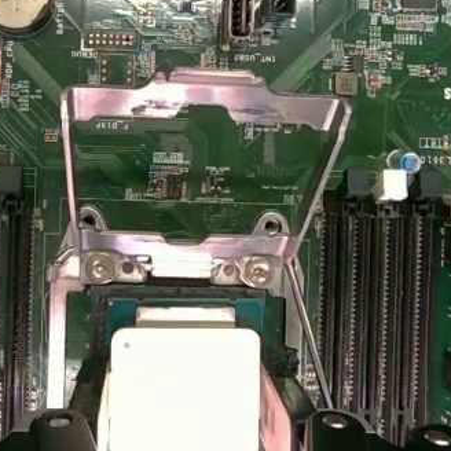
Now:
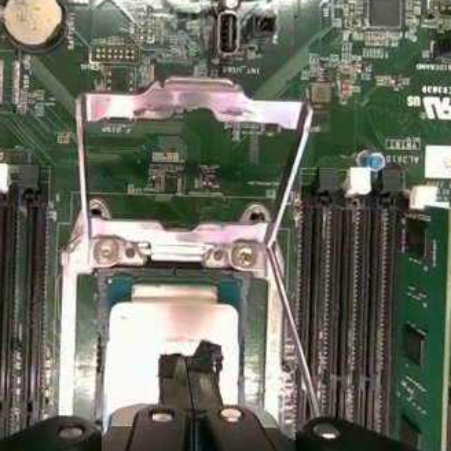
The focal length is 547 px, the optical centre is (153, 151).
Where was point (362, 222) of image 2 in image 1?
[394, 231]
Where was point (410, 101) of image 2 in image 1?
[447, 93]
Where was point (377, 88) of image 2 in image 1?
[410, 79]
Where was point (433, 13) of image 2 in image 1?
out of view
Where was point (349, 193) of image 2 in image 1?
[382, 199]
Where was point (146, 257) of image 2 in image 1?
[146, 273]
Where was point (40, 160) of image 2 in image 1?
[25, 161]
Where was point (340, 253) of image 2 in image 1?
[368, 268]
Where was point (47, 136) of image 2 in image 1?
[32, 134]
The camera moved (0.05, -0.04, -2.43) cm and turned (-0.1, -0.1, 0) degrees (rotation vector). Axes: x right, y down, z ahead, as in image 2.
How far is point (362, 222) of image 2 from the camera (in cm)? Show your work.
Same point in image 1: (394, 231)
Lens distortion: small
Without the rotation = (394, 231) rotated by (0.1, 0.1, 0) degrees = (395, 230)
Disparity in x = 395 - 362 = 33 px
Pixels from centre = 395 - 153 = 242 px
Depth = (focal length * move right - pixels from centre * move ahead) / disparity = (547 * 0.05 - 242 * (-2.43)) / 33 = (27.35 - (-588.06)) / 33 = 615.41 / 33 = 18.6 cm
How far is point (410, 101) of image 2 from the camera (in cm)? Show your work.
Same point in image 1: (447, 93)
Lens distortion: small
Without the rotation = (447, 93) rotated by (0.1, 0.1, 0) degrees = (448, 92)
Disparity in x = 448 - 410 = 38 px
Pixels from centre = 448 - 153 = 295 px
Depth = (focal length * move right - pixels from centre * move ahead) / disparity = (547 * 0.05 - 295 * (-2.43)) / 38 = (27.35 - (-716.85)) / 38 = 744.2 / 38 = 19.6 cm
